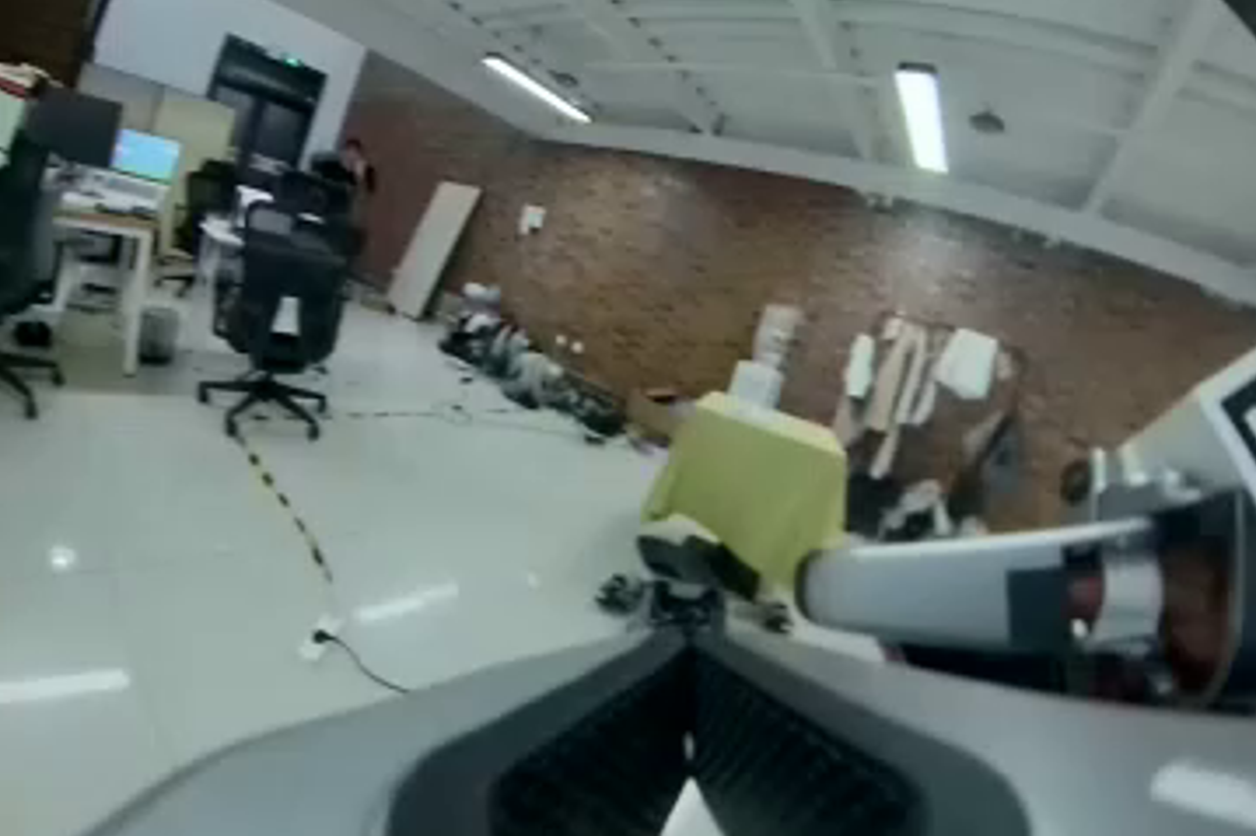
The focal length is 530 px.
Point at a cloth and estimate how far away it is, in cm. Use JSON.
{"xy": [753, 477], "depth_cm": 181.0}
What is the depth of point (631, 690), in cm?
8.9
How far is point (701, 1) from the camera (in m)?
2.843
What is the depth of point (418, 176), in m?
5.175
